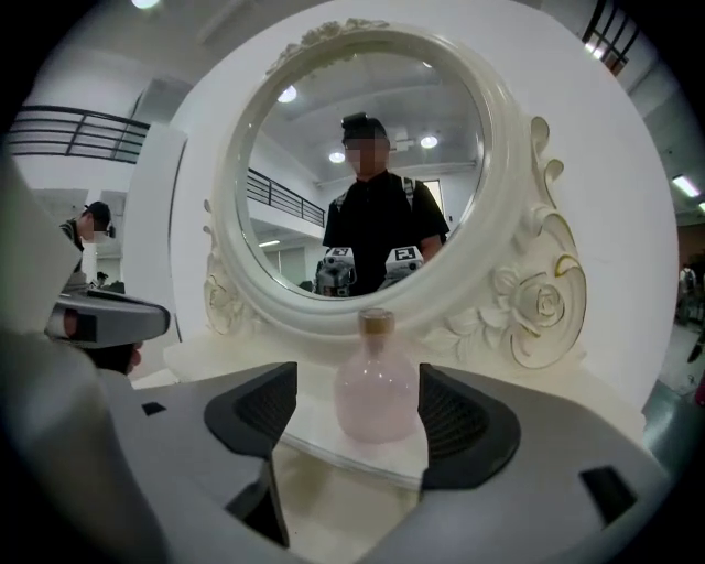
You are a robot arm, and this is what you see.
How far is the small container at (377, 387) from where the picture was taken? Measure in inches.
Roughly 4.8 inches from the viewpoint.
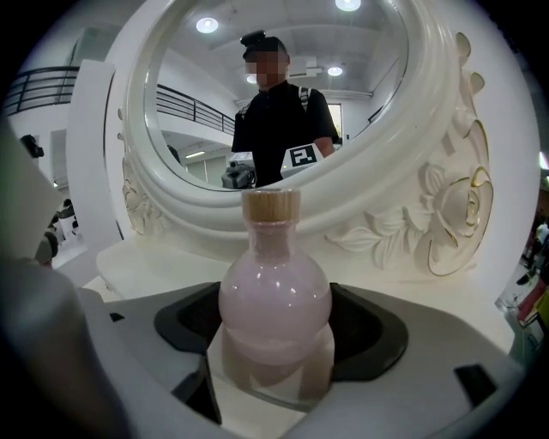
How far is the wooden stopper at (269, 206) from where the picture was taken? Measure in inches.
Roughly 2.2 inches from the viewpoint.
